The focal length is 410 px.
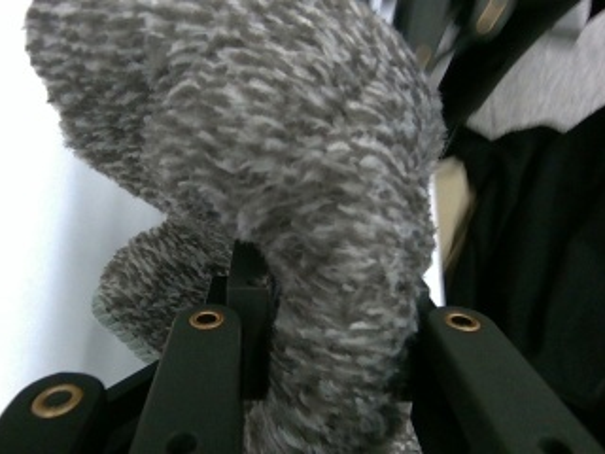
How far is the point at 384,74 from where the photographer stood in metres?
0.071

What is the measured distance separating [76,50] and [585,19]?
1.579m

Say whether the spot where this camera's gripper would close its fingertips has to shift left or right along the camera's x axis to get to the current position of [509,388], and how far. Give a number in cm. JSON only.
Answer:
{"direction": "right", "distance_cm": 2.7}

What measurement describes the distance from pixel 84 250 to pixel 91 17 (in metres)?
0.161

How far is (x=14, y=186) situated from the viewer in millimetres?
207

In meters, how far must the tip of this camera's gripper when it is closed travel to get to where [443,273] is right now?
0.256

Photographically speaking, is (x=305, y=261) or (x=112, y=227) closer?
(x=305, y=261)

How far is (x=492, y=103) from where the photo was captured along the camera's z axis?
45.00 inches

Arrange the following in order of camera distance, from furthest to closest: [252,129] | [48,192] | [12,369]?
[48,192] → [12,369] → [252,129]

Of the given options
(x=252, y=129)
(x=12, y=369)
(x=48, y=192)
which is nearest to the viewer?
(x=252, y=129)

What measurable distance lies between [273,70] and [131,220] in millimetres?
175

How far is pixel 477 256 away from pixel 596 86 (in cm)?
121.3

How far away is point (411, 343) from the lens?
7.6 cm

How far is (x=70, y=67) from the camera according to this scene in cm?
7.7

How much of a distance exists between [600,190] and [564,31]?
1210 millimetres

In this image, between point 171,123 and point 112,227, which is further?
point 112,227

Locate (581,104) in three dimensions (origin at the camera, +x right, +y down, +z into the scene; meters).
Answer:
(0.776, -0.341, 1.198)

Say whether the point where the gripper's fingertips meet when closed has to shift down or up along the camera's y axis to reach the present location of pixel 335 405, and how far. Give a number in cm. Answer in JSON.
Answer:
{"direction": "down", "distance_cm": 2.3}

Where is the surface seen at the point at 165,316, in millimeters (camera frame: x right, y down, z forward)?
(-40, 26, 117)

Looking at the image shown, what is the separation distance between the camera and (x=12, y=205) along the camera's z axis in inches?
8.05

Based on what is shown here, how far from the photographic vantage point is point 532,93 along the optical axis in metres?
1.177

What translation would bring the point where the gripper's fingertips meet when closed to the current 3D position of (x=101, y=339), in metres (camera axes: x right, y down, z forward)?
(-0.102, 0.049, 0.084)

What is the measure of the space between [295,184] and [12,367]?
0.647 ft

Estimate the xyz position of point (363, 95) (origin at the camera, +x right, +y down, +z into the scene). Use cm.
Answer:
(1.0, -2.2, 6.9)

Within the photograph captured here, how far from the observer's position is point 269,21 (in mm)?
68

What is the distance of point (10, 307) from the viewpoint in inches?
7.59
